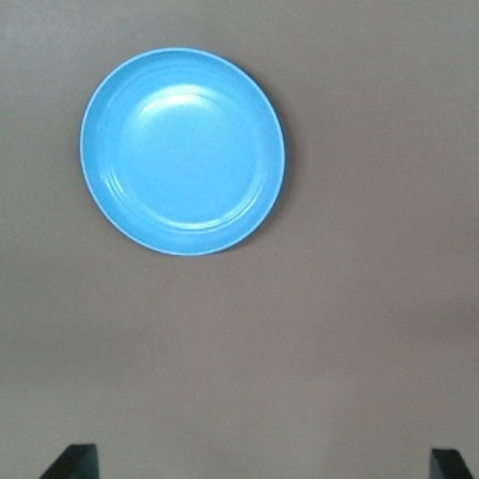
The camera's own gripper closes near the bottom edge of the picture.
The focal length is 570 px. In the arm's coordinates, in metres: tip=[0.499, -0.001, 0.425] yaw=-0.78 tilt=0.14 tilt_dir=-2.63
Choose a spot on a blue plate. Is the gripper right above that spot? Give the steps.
Blue plate: at (184, 149)
Going straight down, the gripper lands at: (308, 209)
Gap right in the picture ~ -0.123 m
Gap up in the picture ~ 0.064 m
Picture right, in the arm's axes = (cos(yaw), sin(yaw)) = (cos(-0.78), sin(-0.78)) = (0.711, -0.703)
Picture up, in the arm's axes = (-sin(yaw), cos(yaw)) = (0.703, 0.711)
Move = gap right * picture right + gap up * picture up = -0.123 * (0.711, -0.703) + 0.064 * (0.703, 0.711) = (-0.042, 0.132) m
New position = tip + move = (0.499, -0.001) + (-0.042, 0.132) = (0.457, 0.131) m
Length of the move = sqrt((-0.042)**2 + 0.132**2) = 0.139 m
Lined up (within 0.02 m)? 0.139 >= 0.02, so no
